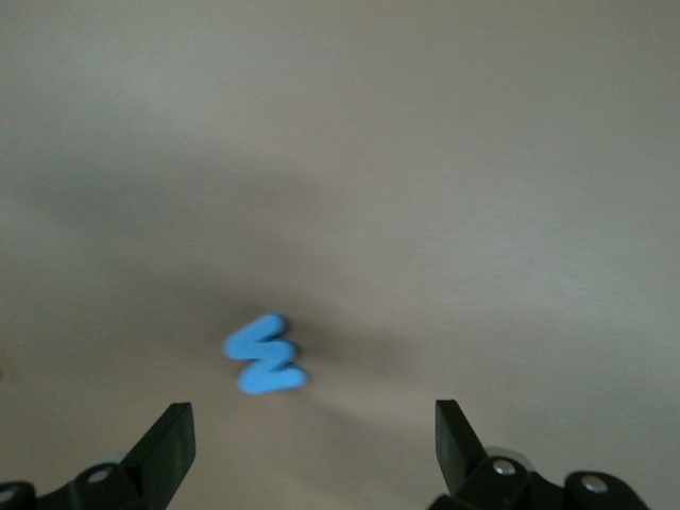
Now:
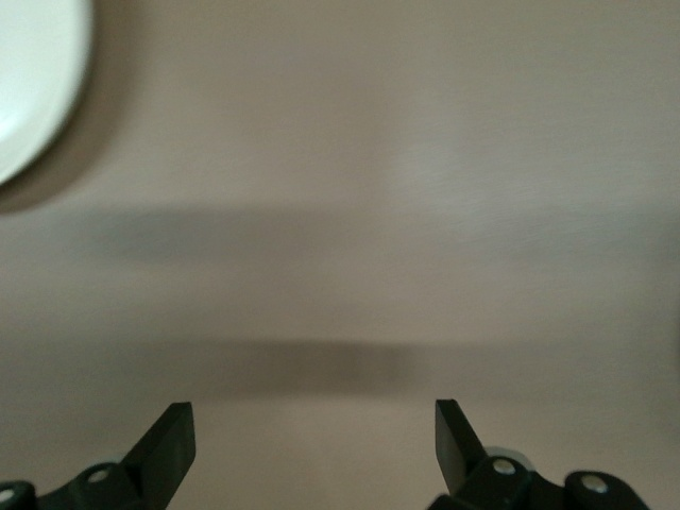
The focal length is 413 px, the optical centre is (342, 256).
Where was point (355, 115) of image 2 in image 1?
out of view
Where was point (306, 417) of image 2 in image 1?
[509, 328]
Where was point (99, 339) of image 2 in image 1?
[335, 151]
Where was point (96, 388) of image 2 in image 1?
[305, 201]
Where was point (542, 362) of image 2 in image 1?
out of view
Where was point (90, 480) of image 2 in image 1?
on the gripper
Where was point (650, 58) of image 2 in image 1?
out of view
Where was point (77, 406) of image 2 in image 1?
[274, 211]
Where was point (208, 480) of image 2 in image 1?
[375, 352]
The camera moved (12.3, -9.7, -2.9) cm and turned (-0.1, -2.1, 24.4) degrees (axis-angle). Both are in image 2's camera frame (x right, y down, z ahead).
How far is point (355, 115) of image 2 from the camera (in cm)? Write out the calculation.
In image 1: out of view, so can't triangulate
Estimated depth ≈ 22.5 cm
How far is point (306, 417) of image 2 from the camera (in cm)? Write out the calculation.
In image 1: (509, 328)
Lens distortion: small
Without the rotation = (509, 328) rotated by (0.1, 2.1, -24.4) degrees = (541, 249)
Disparity in x = 541 − 306 = 235 px
Pixels from centre = 541 − 342 = 199 px
Depth = (focal length × move right − pixels from centre × move ahead) / disparity = (413 × 12.3 − 199 × (-2.9)) / 235 = (5079.9 − (-577.1)) / 235 = 5657 / 235 = 24.1 cm
